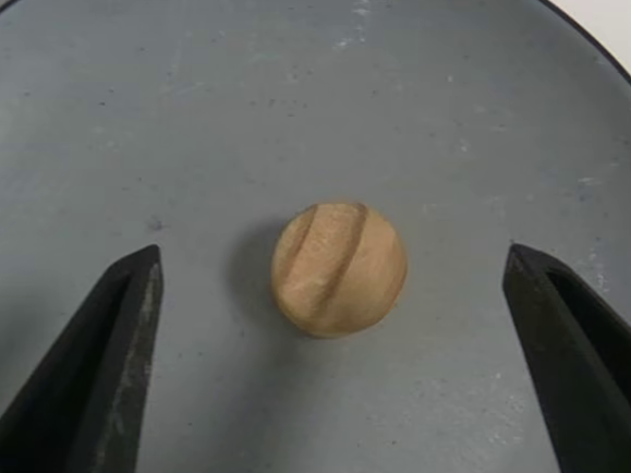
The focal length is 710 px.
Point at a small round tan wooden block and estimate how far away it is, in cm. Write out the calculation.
Position in the image: (339, 251)
Edges: (271, 270), (407, 270)
Size in the image = 407 − 271 = 136 px
Real size ≈ 3.6 cm
Depth = focal length × real size ÷ size in the image = 710 × 3.6 ÷ 136 = 18.8 cm
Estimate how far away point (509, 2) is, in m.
0.202
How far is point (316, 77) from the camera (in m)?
0.209
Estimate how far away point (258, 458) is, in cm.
19.0
